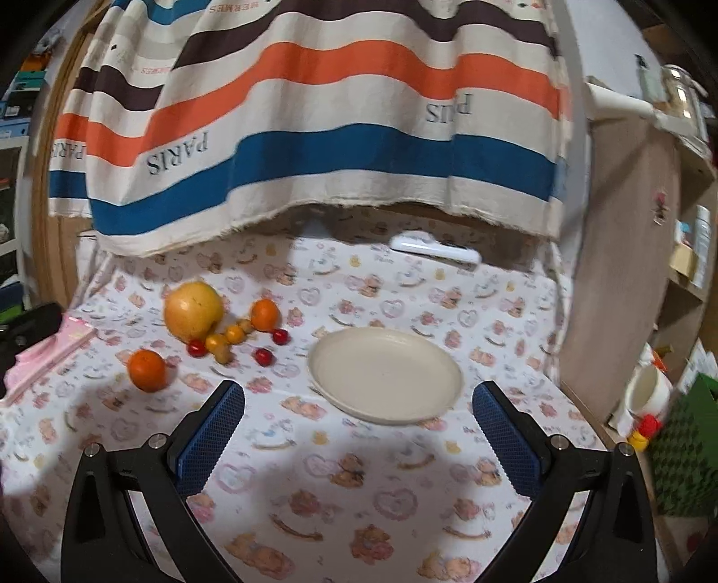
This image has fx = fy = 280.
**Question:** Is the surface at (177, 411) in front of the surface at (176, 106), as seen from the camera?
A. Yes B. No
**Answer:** A.

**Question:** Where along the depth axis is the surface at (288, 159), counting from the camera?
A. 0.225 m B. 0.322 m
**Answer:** B.

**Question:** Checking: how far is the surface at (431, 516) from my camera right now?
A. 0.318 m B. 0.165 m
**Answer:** B.

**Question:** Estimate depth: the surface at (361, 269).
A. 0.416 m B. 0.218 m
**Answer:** A.

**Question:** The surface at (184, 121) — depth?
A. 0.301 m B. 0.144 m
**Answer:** A.

